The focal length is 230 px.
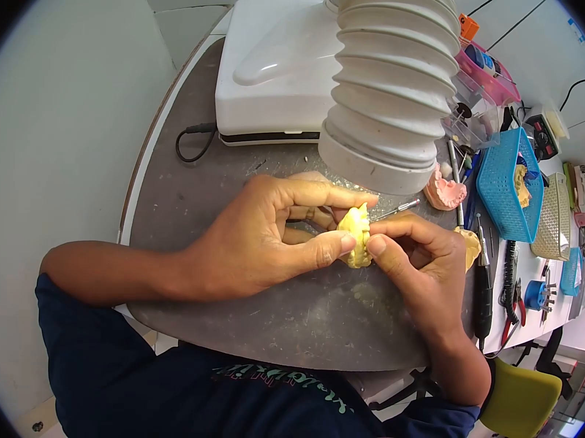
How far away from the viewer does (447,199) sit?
20.8 cm

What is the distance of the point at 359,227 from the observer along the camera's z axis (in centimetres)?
15.0

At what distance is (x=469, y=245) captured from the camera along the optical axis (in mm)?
204

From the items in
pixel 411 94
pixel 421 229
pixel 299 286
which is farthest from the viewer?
pixel 299 286

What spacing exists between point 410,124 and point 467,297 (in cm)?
28.0

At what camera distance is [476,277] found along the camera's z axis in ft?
0.730

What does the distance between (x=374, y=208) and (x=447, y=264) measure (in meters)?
0.098

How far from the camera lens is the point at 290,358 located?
0.196 metres

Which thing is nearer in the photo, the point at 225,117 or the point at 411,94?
the point at 411,94

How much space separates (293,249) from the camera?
0.136 metres

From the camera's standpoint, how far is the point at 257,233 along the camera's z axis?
5.34 inches

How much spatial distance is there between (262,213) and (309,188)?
35 millimetres

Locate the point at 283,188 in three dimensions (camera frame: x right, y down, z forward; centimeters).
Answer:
(-0.6, -2.0, 14.4)

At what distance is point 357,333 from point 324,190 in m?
0.156

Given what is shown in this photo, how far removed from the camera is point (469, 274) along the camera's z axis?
224mm

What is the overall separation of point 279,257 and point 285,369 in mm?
228

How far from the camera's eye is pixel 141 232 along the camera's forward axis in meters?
0.195

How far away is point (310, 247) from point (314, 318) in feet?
0.343

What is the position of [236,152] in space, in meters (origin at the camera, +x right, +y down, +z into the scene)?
(-0.056, -0.067, 0.214)

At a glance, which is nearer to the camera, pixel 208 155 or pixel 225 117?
pixel 225 117

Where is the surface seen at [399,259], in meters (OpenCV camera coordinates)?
(0.073, 0.027, 0.138)

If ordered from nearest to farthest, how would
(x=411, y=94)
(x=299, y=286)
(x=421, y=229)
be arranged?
(x=411, y=94)
(x=421, y=229)
(x=299, y=286)
